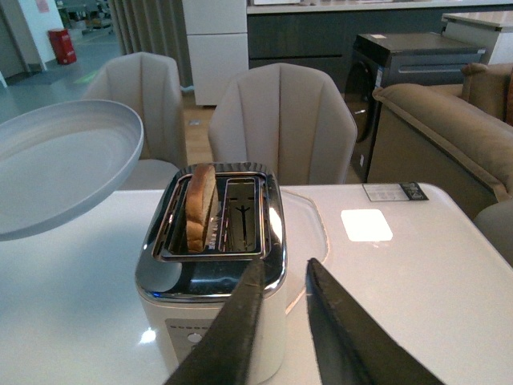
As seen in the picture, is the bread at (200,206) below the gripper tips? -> No.
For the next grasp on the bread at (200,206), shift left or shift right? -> left
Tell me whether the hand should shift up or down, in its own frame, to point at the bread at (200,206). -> Down.
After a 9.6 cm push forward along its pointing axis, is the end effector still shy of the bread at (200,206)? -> Yes.
